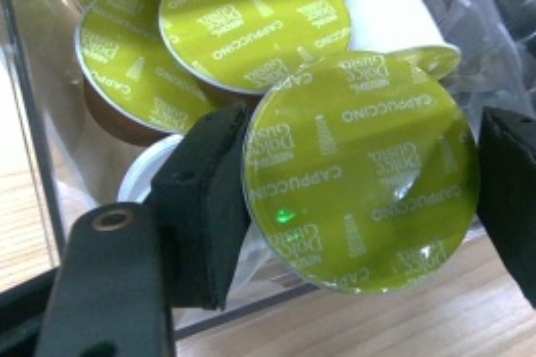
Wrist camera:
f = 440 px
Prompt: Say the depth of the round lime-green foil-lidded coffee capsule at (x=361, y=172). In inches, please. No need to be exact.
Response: It's 3 inches away.

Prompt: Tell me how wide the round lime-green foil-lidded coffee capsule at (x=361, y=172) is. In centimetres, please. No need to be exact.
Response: Roughly 5 centimetres.

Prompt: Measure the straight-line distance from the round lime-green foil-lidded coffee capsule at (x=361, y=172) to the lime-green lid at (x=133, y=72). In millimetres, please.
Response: It comes to 81 millimetres.

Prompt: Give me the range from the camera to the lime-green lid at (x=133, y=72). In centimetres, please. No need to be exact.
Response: Looks like 13 centimetres.

